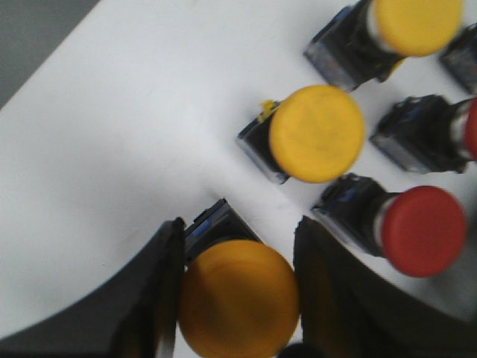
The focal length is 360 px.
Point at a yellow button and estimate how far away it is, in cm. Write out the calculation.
Location: (317, 128)
Endpoints: (317, 85), (317, 182)
Size in the image = 182 − 85 = 97 px
Real size ≈ 3.8 cm
Distance = focal length × real size ÷ size in the image = 360 × 3.8 ÷ 97 = 14.1 cm
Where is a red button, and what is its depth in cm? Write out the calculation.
Location: (425, 224)
Endpoints: (424, 186), (424, 276)
Size in the image = 276 − 186 = 90 px
Real size ≈ 3.7 cm
Distance = focal length × real size ÷ size in the image = 360 × 3.7 ÷ 90 = 14.8 cm
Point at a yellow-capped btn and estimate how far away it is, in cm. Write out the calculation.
Location: (239, 311)
Endpoints: (180, 298), (298, 298)
Size in the image = 298 − 180 = 118 px
Real size ≈ 3.5 cm
Distance = focal length × real size ÷ size in the image = 360 × 3.5 ÷ 118 = 10.7 cm
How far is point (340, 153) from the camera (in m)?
0.144
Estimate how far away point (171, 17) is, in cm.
20.4
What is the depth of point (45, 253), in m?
0.194
